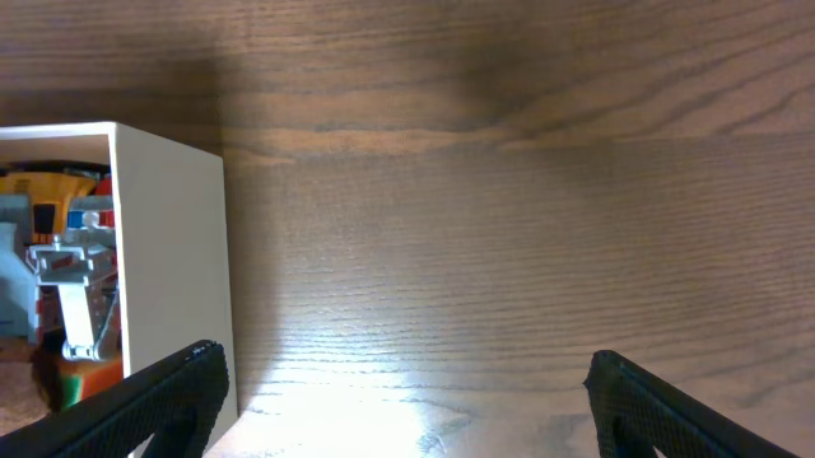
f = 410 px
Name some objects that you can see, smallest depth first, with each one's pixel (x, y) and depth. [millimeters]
1. orange plastic object: [80, 381], 217 mm
2. white box: [168, 196], 226 mm
3. orange plastic object: [51, 195], 232 mm

